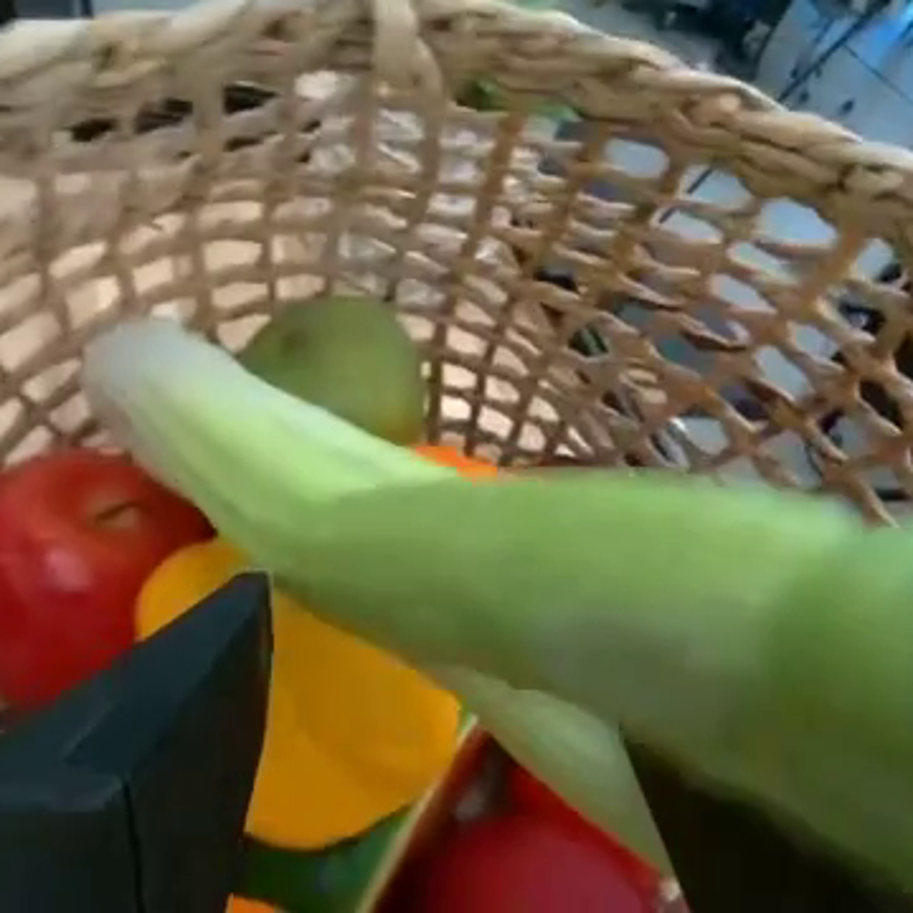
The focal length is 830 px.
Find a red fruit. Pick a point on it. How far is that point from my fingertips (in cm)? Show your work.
Where the fingertips would meet: pixel (452, 602), depth ~ 10.9 cm
Red fruit: pixel (513, 863), depth ~ 22.3 cm
Forward = object depth - fingertip depth = 22.3 - 10.9 = 11.4 cm
Right of the fingertips ~ 2.8 cm
Down from the fingertips ~ 9.1 cm
Straight-line distance = sqrt(forward**2 + right**2 + down**2) = sqrt(11.4**2 + 2.8**2 + 9.1**2) = 14.9 cm
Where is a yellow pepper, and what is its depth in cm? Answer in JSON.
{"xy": [361, 731], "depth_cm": 19.3}
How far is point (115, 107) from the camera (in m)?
0.19
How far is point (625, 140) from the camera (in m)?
0.21
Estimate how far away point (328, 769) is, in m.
0.20
